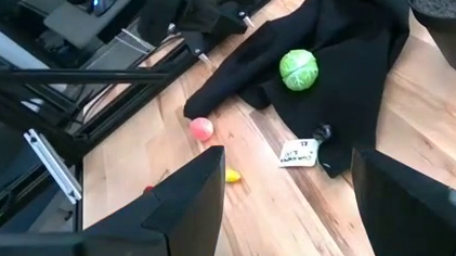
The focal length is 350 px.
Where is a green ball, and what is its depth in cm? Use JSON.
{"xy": [298, 62], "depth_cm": 44.9}
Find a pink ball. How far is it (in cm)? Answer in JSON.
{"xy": [202, 127], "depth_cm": 50.9}
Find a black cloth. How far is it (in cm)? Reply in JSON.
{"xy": [348, 24], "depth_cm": 47.5}
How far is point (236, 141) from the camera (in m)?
0.483
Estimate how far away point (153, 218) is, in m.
0.063
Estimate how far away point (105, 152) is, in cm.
65.2
